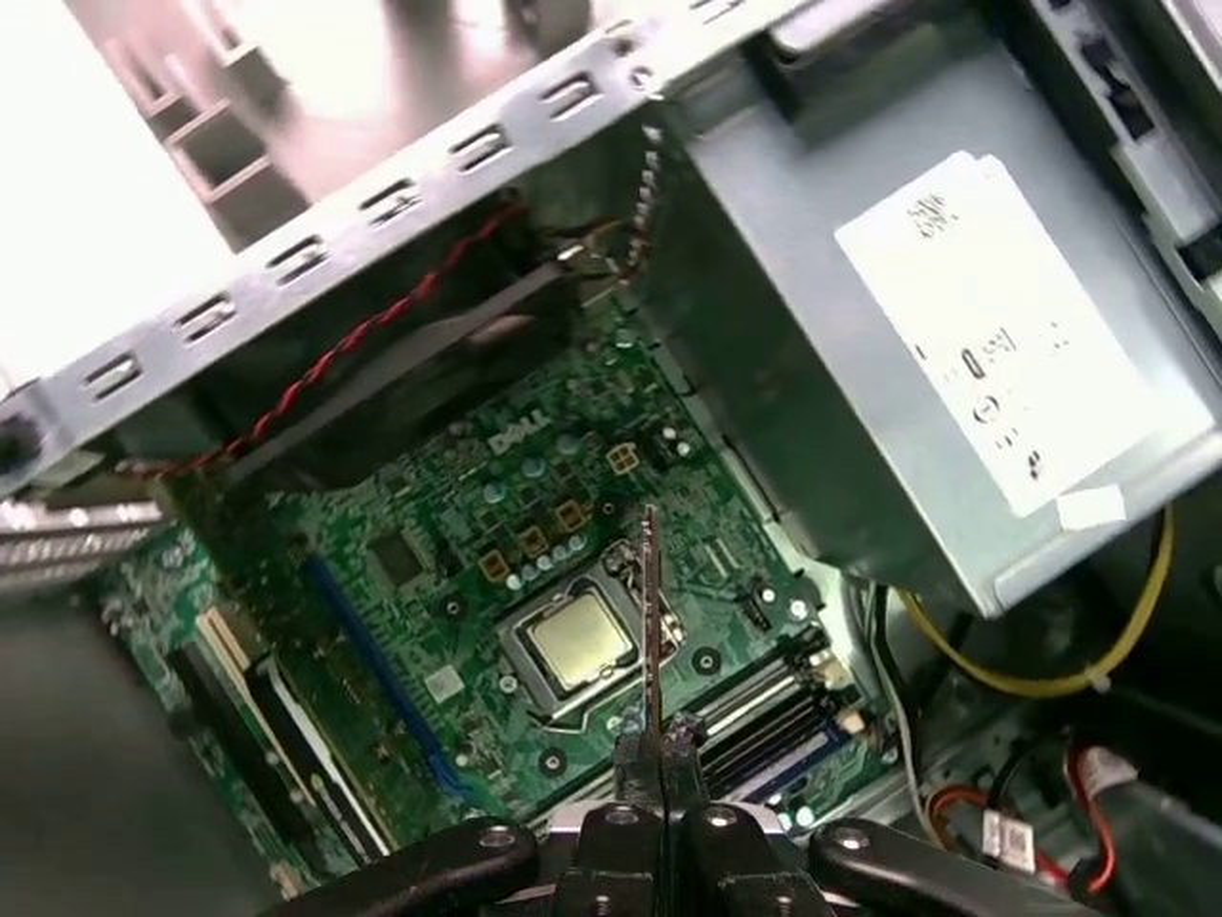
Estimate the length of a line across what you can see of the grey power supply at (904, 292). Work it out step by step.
Real size ≈ 12.2 cm
Edges: (788, 117), (1081, 558)
Apparent size = sqrt((1081 - 788)^2 + (558 - 117)^2) = 529 px
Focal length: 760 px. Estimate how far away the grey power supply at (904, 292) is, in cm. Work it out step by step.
Depth = focal length * real size / apparent size = 760 * 12.2 / 529 = 17.5 cm
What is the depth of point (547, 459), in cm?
31.2
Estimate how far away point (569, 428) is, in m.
0.312
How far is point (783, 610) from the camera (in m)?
0.313
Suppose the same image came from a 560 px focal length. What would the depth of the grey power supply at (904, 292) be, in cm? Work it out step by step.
Depth = focal length * real size / apparent size = 560 * 12.2 / 529 = 12.9 cm
